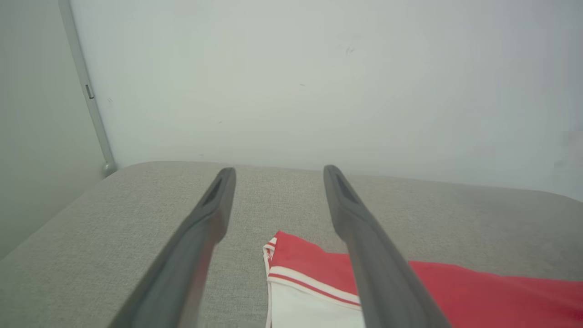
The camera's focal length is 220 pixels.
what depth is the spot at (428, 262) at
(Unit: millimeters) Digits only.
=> 284
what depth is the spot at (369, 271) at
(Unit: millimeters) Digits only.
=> 61
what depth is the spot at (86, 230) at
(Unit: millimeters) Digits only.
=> 298
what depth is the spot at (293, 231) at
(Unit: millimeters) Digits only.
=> 317
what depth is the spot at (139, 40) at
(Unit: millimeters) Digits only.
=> 534
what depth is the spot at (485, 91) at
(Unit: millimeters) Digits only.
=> 570
